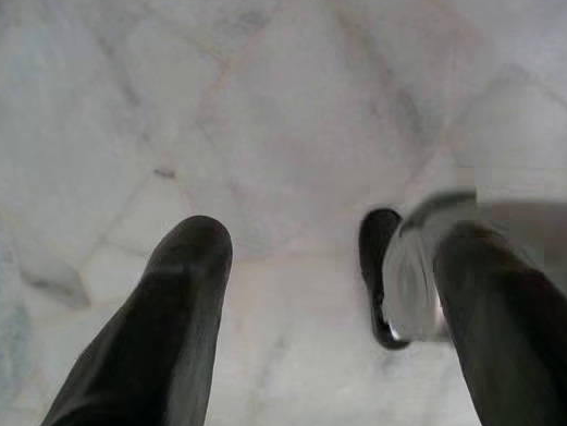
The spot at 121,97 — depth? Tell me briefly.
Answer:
672 millimeters from the camera.
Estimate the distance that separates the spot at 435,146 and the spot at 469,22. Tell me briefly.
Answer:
About 181 millimeters apart.
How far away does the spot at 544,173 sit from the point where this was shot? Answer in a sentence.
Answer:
The spot at 544,173 sits about 605 millimeters away.
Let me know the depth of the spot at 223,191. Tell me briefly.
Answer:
About 658 millimeters from the camera.
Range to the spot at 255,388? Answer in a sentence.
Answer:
Its depth is about 651 millimeters.
